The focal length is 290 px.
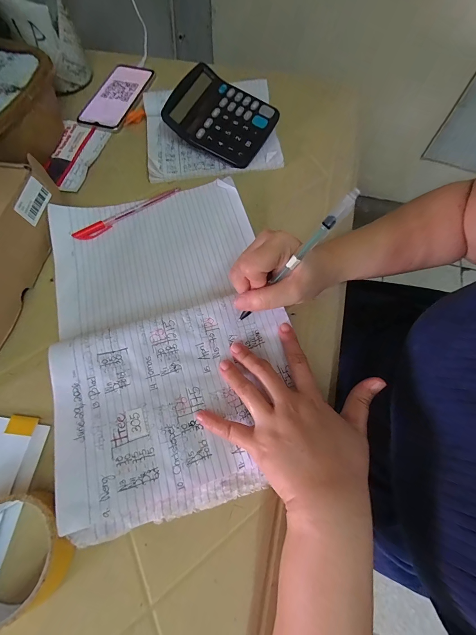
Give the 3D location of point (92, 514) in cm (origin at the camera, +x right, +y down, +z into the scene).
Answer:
(-11.9, 16.1, 23.8)

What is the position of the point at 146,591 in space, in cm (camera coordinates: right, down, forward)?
(-7.5, 22.3, 23.7)

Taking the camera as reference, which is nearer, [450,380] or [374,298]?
[450,380]

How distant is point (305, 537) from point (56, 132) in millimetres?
602

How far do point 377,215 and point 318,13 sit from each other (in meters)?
0.764

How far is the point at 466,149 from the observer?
1104 millimetres

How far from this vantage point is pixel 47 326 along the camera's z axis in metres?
0.338

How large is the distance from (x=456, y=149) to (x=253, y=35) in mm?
859

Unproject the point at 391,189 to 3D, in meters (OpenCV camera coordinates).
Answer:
(0.657, -0.546, 1.242)

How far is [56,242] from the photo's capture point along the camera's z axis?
1.199 feet

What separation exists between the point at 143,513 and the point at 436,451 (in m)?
0.249

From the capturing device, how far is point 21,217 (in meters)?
0.333

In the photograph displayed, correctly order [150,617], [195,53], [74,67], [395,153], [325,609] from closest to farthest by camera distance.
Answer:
[325,609]
[150,617]
[74,67]
[195,53]
[395,153]

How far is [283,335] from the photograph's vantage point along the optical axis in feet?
0.988

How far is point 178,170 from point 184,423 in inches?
13.64

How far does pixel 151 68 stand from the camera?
51.0cm

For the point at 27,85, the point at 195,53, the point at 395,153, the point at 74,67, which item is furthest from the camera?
the point at 395,153

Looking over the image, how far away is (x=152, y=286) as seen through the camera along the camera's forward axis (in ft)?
1.153

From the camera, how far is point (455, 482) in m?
0.211

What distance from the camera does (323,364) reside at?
31.4 cm

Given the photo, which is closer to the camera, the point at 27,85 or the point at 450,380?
the point at 450,380

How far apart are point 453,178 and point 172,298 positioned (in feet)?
4.481

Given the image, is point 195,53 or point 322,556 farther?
point 195,53
